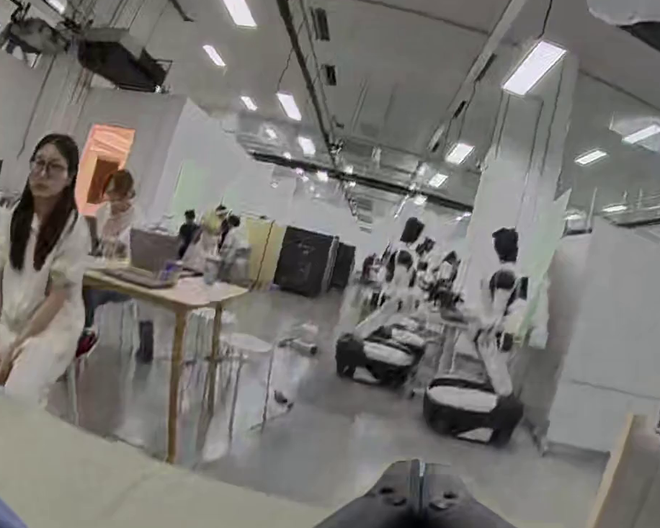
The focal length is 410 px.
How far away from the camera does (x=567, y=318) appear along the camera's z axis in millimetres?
2713

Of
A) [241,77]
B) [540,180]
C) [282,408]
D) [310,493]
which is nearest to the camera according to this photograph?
[310,493]

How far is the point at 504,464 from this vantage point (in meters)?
2.235

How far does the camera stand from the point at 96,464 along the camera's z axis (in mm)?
824

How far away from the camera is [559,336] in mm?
2783

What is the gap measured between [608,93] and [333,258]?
5.816 metres

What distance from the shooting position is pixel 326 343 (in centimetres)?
476.7

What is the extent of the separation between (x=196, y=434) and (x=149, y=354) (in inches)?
42.47

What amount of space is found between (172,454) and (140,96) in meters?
6.723

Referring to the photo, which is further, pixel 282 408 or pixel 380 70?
pixel 380 70

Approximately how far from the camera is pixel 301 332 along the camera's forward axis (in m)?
4.924

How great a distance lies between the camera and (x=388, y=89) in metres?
7.607

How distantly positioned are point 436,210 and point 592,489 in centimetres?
609.3

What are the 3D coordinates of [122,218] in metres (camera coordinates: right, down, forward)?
(-1.359, -0.301, 2.497)

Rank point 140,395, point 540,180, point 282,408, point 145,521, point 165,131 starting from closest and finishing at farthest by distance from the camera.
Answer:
point 145,521 → point 140,395 → point 282,408 → point 540,180 → point 165,131

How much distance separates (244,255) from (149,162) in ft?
7.524

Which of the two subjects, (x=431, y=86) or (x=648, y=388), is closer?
(x=648, y=388)

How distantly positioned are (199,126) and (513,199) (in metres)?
5.462

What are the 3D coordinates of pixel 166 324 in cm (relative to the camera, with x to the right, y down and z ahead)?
(-149.1, 51.2, 353.6)

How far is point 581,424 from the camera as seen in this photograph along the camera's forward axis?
249.6 cm

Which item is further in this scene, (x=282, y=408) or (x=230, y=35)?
(x=230, y=35)

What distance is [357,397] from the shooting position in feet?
10.382

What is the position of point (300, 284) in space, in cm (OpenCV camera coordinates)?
(-55.7, 37.7, 757.9)
